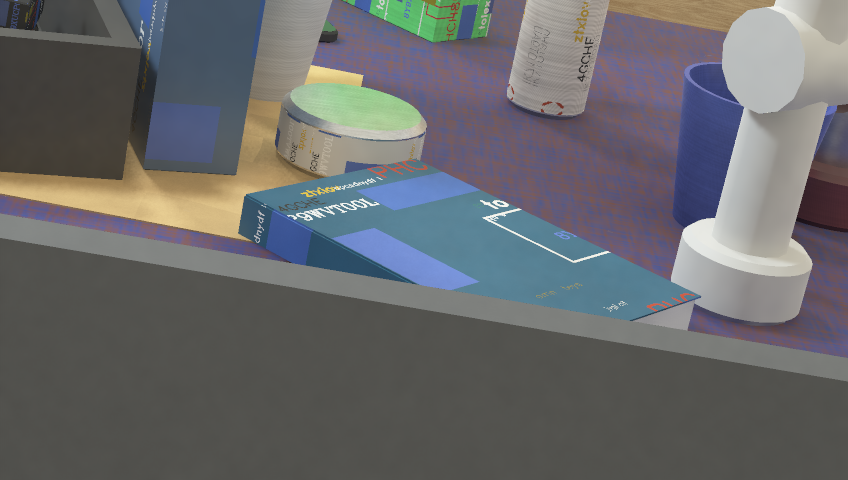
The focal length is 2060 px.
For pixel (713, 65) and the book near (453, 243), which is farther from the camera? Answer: Pixel (713, 65)
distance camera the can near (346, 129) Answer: 115.2 cm
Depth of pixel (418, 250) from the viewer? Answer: 103.6 cm
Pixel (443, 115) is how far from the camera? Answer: 132.1 cm
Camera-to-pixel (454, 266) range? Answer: 102.6 cm
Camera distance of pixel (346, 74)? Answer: 135.8 cm
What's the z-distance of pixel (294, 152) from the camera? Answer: 116.8 cm
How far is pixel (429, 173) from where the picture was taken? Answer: 114.5 cm
